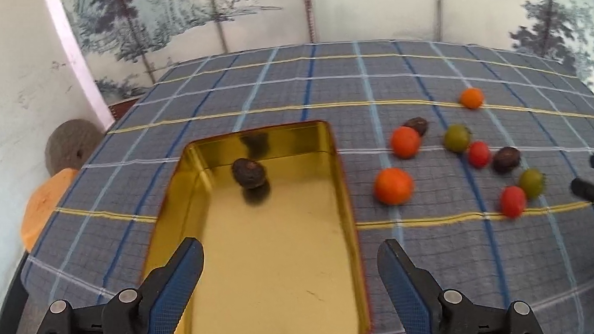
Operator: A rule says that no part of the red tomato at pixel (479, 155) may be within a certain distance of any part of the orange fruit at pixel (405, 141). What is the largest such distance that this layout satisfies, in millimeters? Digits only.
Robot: 65
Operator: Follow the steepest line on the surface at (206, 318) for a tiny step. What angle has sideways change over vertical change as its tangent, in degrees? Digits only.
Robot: 89
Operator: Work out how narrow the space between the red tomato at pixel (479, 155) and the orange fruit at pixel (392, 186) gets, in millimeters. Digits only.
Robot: 95
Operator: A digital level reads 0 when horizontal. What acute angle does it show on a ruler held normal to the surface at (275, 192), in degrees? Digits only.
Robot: 90
